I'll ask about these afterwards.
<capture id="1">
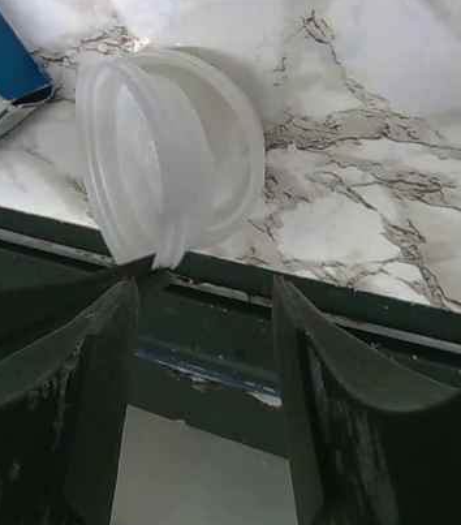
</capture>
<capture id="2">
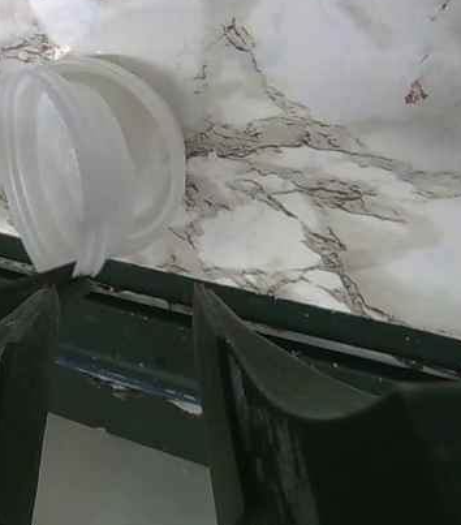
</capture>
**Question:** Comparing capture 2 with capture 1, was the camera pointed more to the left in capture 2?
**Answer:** no

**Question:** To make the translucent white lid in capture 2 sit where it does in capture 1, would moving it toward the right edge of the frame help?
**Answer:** yes

